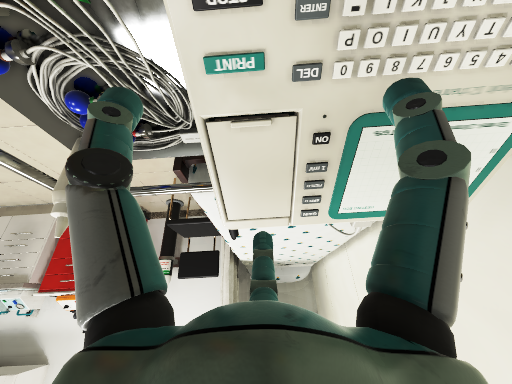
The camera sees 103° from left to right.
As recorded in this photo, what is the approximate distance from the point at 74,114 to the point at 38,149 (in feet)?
5.802

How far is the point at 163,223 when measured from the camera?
8.299ft

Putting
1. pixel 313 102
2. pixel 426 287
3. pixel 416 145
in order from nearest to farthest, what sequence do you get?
pixel 426 287 < pixel 416 145 < pixel 313 102

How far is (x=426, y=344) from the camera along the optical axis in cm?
4.0

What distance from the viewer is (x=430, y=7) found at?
0.167 meters

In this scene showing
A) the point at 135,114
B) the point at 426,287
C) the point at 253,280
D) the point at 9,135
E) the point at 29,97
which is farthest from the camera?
the point at 9,135

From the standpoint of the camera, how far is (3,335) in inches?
81.04

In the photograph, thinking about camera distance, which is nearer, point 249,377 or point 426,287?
point 249,377

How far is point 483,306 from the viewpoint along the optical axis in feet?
1.526

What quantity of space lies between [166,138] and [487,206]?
0.681 m

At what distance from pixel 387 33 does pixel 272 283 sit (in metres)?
0.226

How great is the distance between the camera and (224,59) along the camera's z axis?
18.4 cm

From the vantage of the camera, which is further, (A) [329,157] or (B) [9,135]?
(B) [9,135]

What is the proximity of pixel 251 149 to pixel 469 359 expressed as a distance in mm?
761

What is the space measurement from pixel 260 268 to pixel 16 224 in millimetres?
3126

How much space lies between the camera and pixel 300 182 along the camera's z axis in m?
0.283

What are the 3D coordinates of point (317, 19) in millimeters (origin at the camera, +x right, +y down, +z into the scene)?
(52, -145, 170)

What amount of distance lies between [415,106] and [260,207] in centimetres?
24.6

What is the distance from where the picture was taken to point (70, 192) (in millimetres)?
61

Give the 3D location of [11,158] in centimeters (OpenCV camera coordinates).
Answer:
(-33.4, -4.6, 27.7)

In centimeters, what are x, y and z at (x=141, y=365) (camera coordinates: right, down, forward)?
(-1.9, 2.8, 3.3)

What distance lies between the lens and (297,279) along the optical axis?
183.6 centimetres
